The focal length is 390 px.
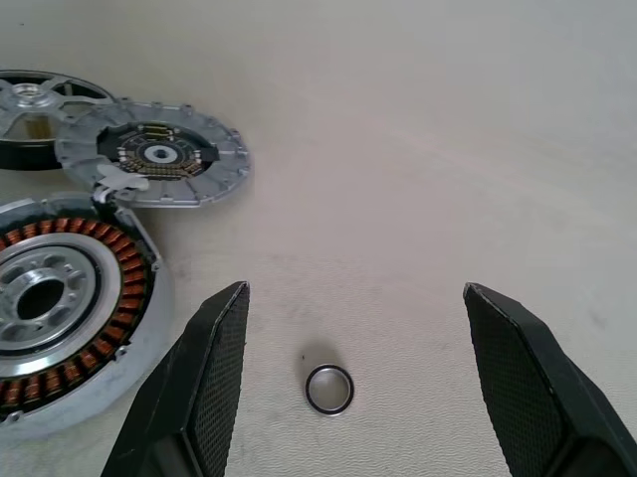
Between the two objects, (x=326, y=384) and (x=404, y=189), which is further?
(x=404, y=189)

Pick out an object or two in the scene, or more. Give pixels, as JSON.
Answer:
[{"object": "small dark ring", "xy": [328, 389]}]

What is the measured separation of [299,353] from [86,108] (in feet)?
0.559

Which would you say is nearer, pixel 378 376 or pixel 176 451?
pixel 176 451

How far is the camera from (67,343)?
135 mm

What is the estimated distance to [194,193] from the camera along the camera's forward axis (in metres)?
0.184

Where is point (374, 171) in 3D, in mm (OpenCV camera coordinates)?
(36, -38, 227)

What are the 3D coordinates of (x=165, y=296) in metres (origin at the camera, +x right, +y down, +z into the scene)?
(-0.057, 0.023, 0.152)

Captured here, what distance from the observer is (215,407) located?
0.072 m

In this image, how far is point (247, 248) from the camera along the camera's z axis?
19.0 centimetres

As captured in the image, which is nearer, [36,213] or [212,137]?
[36,213]

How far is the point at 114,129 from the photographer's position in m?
0.203

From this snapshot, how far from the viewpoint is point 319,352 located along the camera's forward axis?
0.164 meters

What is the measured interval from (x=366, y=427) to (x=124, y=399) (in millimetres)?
91

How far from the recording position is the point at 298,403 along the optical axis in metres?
0.151

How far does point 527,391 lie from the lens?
0.073 meters

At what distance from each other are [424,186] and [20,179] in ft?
0.705
